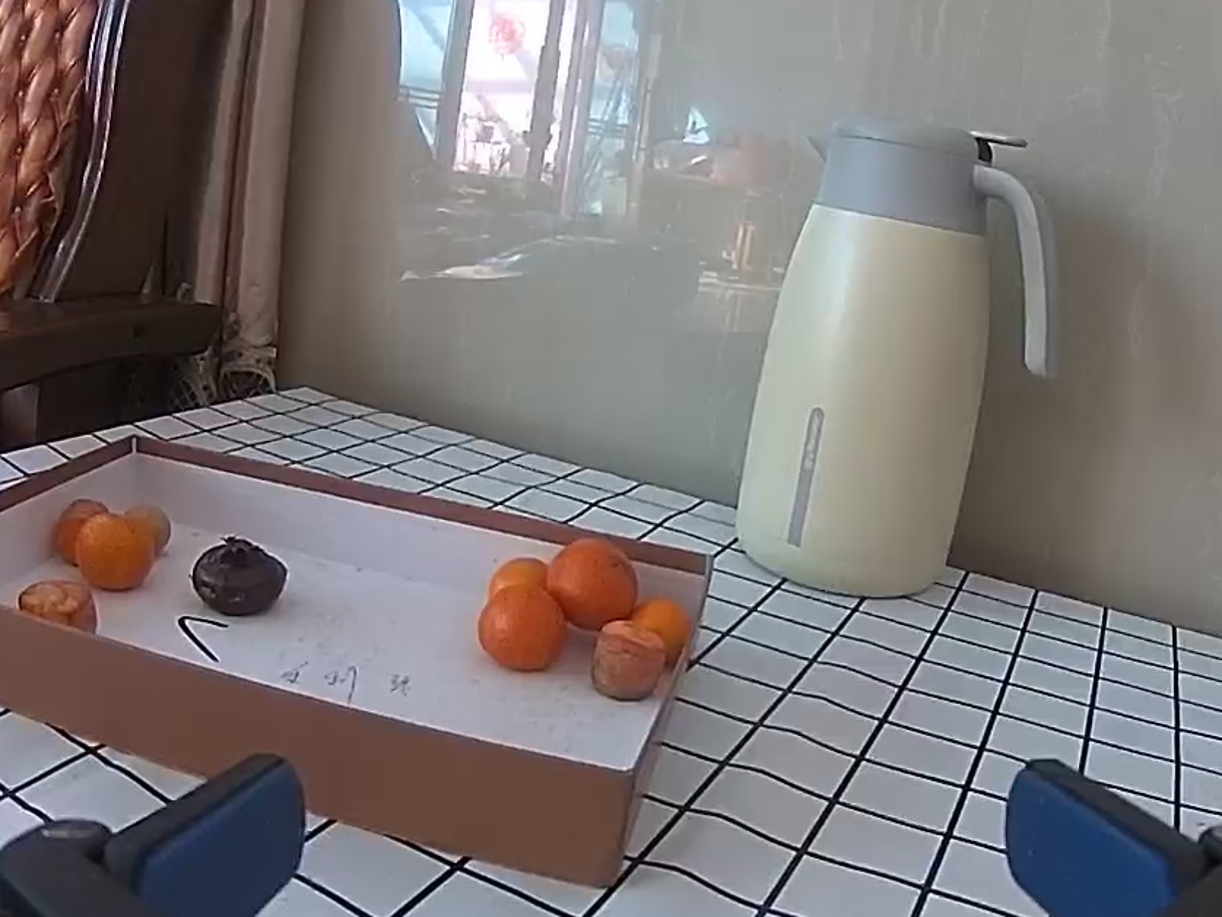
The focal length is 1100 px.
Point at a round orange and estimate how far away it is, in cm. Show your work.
Location: (592, 576)
Edge pixels: (568, 544), (618, 618)
Size in pixels = √((618 - 568)² + (618 - 544)²) = 89 px
Actual size ≈ 4.1 cm
Depth = focal length · actual size / size in pixels = 1100 · 4.1 / 89 = 50.7 cm
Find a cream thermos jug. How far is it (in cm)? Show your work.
Location: (875, 352)
Edge pixels: (855, 593), (964, 130)
Size in pixels = √((964 - 855)² + (593 - 130)²) = 476 px
Actual size ≈ 27.4 cm
Depth = focal length · actual size / size in pixels = 1100 · 27.4 / 476 = 63.3 cm
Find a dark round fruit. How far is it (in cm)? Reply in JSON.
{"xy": [234, 576], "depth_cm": 48.0}
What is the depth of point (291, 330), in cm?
95.9
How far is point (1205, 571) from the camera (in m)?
0.67
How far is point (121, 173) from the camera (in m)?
0.80
